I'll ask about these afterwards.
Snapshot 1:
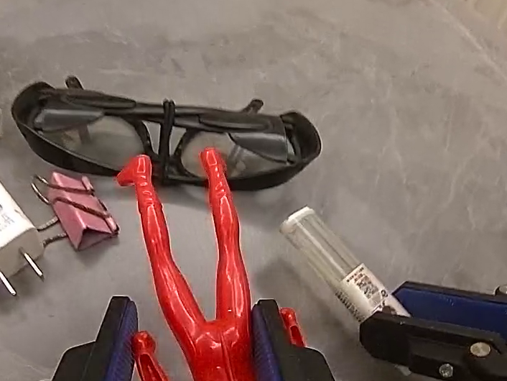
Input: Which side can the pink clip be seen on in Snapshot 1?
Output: left
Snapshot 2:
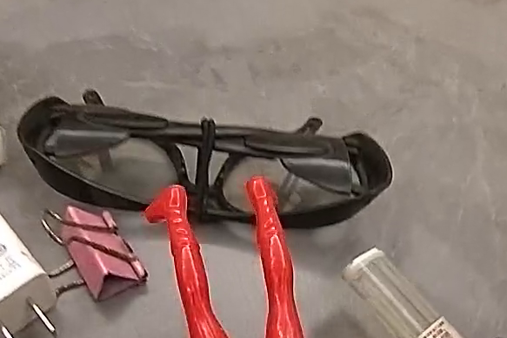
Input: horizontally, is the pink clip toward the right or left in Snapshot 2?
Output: left
